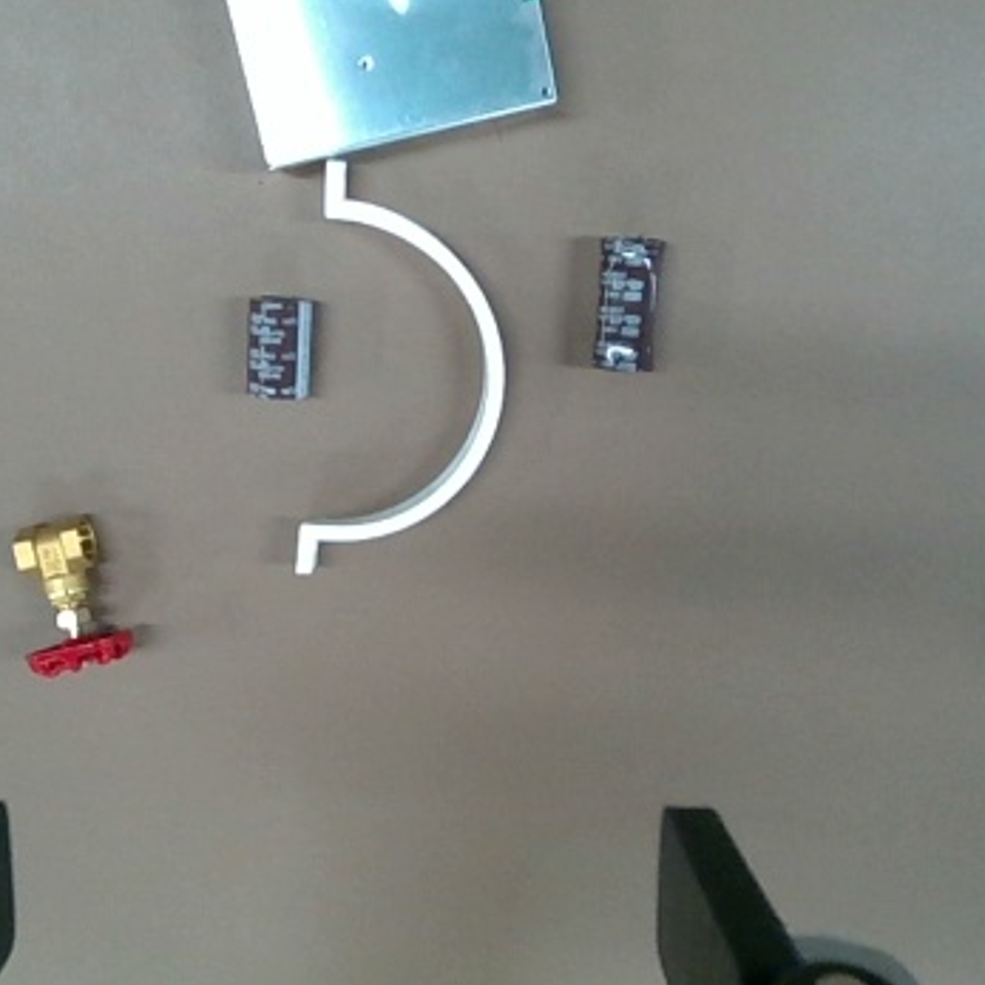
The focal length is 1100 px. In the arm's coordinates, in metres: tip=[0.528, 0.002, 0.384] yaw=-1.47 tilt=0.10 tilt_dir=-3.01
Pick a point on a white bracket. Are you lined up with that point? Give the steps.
White bracket: at (342, 211)
Spot straight below the gripper: (379, 427)
Offset right in the image ≈ -0.015 m
Offset up in the image ≈ 0.105 m
Image right, in the arm's axes = (cos(yaw), sin(yaw)) = (cos(-1.47), sin(-1.47)) = (0.101, -0.995)
Image up, in the arm's axes = (-sin(yaw), cos(yaw)) = (0.995, 0.101)
Move = offset right × image right + offset up × image up = -0.015 × (0.101, -0.995) + 0.105 × (0.995, 0.101) = (0.103, 0.026) m
New position = tip + move = (0.528, 0.002) + (0.103, 0.026) = (0.631, 0.028) m
Distance to move = √(0.103² + 0.026²) = 0.106 m
Lined up (within 0.02 m)? 0.106 ≥ 0.02, so no
